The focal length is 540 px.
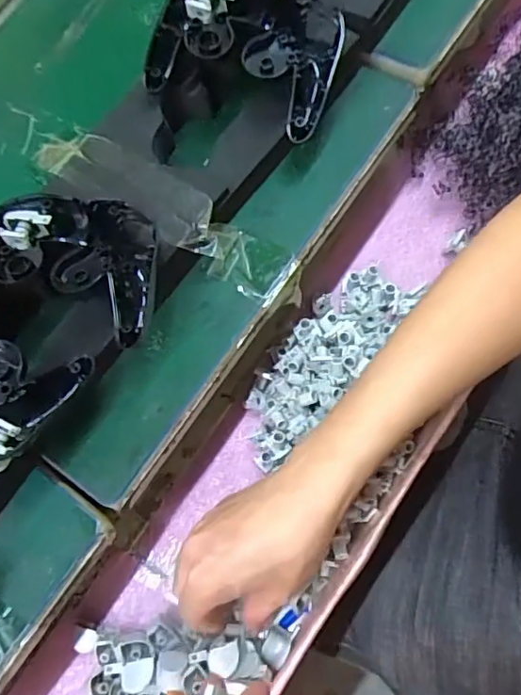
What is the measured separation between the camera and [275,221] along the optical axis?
422 mm

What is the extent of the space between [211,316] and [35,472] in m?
0.168

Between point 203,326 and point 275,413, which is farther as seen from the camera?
point 275,413

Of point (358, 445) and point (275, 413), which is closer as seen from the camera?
point (358, 445)

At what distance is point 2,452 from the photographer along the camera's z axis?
1.042 feet

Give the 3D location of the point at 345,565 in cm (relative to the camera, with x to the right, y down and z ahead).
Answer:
(6.5, 16.7, 40.3)

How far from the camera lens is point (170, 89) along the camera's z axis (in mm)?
432

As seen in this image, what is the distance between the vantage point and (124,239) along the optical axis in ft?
1.286

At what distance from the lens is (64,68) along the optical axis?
52.6cm

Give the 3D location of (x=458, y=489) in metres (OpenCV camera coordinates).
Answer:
(0.178, 0.128, 0.482)

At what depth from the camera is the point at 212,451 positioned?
0.463 m

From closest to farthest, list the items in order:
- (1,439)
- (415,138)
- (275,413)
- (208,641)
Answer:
1. (1,439)
2. (208,641)
3. (275,413)
4. (415,138)

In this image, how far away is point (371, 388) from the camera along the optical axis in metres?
0.338

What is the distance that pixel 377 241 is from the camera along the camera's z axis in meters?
0.512

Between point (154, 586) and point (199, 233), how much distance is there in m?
0.283

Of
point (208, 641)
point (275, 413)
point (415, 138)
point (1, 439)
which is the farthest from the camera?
point (415, 138)

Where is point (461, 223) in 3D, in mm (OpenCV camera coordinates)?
(180, -111, 498)

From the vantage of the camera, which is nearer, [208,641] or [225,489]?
[208,641]

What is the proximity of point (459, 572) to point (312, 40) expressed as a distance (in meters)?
0.439

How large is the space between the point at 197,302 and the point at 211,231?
53mm

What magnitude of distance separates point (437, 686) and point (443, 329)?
0.315 metres

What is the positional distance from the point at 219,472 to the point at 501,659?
0.271m

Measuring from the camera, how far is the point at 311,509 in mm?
332
